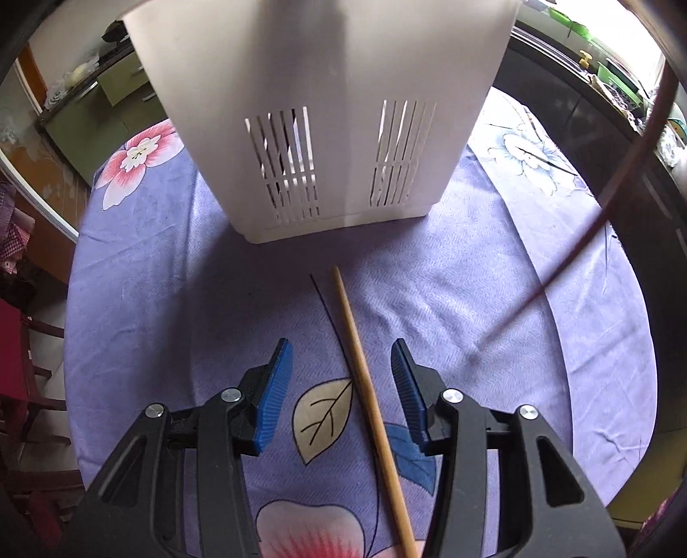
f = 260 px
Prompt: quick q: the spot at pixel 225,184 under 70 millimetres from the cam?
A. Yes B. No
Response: B

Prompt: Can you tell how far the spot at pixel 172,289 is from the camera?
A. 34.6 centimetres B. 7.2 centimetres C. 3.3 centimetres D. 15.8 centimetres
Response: D

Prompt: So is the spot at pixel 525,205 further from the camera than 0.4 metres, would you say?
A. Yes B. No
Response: B

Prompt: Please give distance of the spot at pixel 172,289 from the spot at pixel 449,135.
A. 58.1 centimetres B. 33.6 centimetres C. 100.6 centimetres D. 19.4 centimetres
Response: D

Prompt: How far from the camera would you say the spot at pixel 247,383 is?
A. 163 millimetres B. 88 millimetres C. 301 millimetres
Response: B

